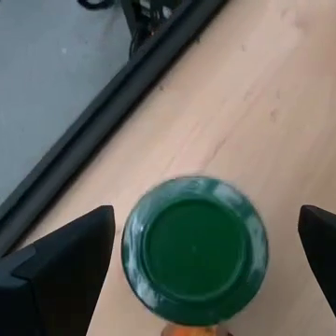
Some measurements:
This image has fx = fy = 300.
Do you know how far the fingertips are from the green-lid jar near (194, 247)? approx 2 cm
